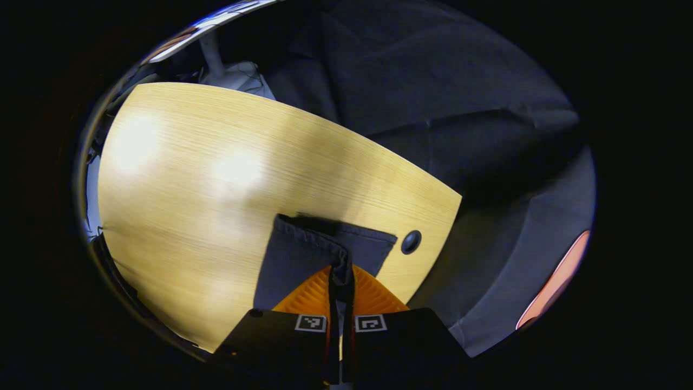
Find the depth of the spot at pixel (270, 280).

7.8 inches

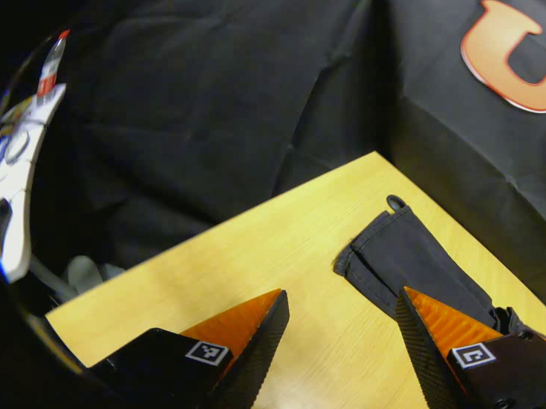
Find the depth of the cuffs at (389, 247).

11.7 inches

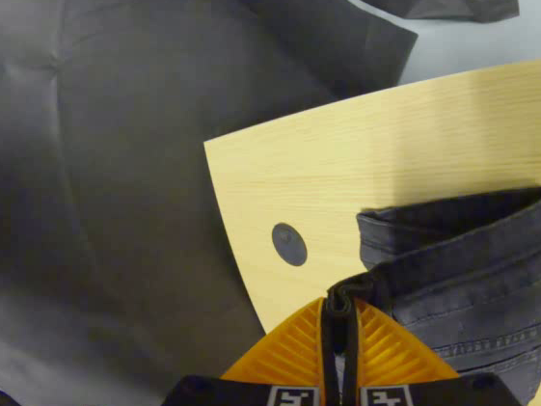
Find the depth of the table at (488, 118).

5.6 inches

